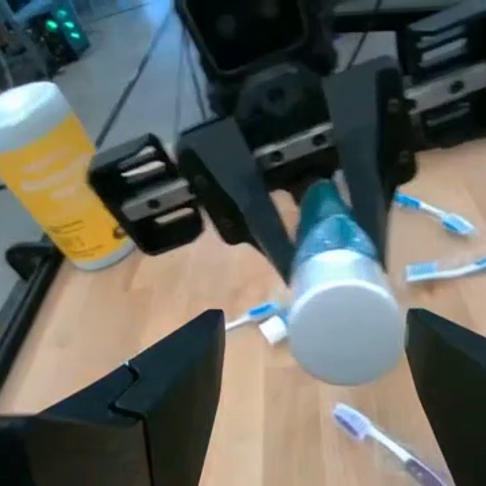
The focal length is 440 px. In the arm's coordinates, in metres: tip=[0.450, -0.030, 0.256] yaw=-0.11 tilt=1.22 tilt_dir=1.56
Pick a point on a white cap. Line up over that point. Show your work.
White cap: at (343, 317)
Going straight down, the gripper lands at: (312, 323)
Gap right in the picture ≈ 0.009 m
Gap up in the picture ≈ -0.017 m
Picture right, in the arm's axes = (cos(yaw), sin(yaw)) = (cos(-0.11), sin(-0.11)) = (0.994, -0.110)
Picture up, in the arm's axes = (-sin(yaw), cos(yaw)) = (0.110, 0.994)
Move = gap right * picture right + gap up * picture up = 0.009 * (0.994, -0.110) + (-0.017) * (0.110, 0.994) = (0.007, -0.018) m
New position = tip + move = (0.450, -0.030) + (0.007, -0.018) = (0.457, -0.048) m
Distance to move = sqrt(0.007^2 + (-0.018)^2) = 0.019 m
Lined up to begin with (within 0.02 m)? 0.019 < 0.02, so yes
